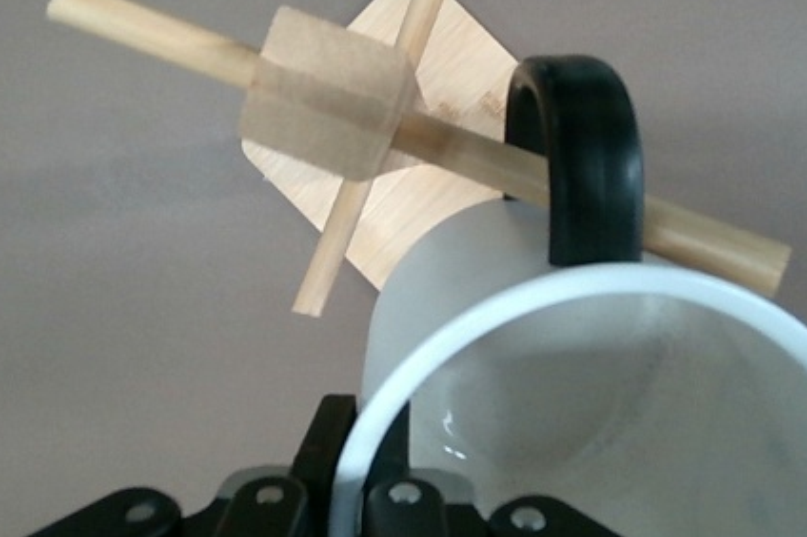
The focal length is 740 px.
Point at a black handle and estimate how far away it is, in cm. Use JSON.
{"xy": [575, 149], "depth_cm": 12.0}
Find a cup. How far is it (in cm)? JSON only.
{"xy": [629, 463], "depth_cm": 18.9}
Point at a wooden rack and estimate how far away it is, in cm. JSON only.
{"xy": [334, 92], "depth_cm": 13.2}
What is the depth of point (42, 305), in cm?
49.0
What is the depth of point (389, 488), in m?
0.121
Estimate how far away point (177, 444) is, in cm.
48.7
